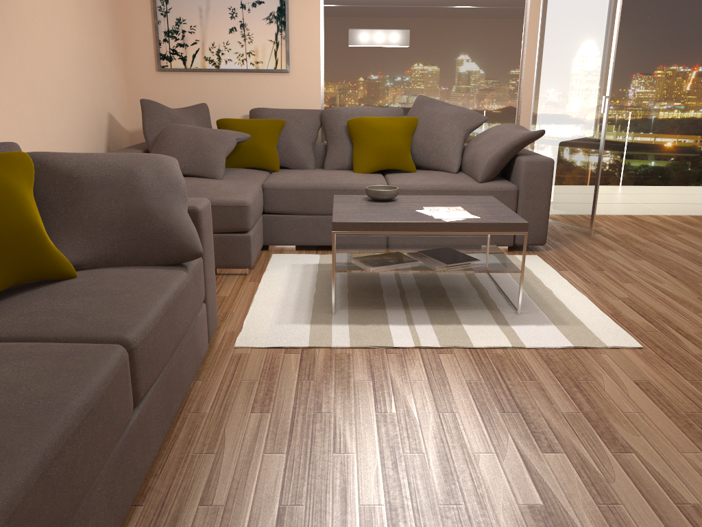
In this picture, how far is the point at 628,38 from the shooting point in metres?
9.21

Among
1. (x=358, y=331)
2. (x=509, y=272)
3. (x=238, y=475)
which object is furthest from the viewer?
(x=509, y=272)

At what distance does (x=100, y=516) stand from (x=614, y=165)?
9.74 metres

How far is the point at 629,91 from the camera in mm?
9389

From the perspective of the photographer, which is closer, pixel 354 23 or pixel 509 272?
pixel 509 272

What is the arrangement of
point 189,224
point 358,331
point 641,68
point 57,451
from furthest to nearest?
point 641,68
point 358,331
point 189,224
point 57,451

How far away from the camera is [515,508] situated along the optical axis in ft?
6.41

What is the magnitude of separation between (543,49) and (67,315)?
5204 mm

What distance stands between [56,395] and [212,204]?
8.98ft

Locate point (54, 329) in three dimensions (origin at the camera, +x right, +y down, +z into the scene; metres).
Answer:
(-0.93, 0.21, 1.91)

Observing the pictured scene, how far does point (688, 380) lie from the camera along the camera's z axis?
2814mm

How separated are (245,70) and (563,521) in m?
5.05

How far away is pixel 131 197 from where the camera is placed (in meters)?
2.57

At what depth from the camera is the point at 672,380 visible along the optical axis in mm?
2813

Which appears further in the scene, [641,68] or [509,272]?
[641,68]

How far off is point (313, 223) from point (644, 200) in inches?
176

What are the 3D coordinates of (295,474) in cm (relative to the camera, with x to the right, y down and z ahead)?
(-19, 73, 211)

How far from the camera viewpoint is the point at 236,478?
209cm

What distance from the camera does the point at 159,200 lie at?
8.60 ft

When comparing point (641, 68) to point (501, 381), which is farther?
point (641, 68)

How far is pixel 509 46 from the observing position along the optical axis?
19.3ft

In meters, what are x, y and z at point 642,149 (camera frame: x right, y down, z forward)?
(4.57, -1.78, 9.55)

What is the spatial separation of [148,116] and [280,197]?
4.53ft
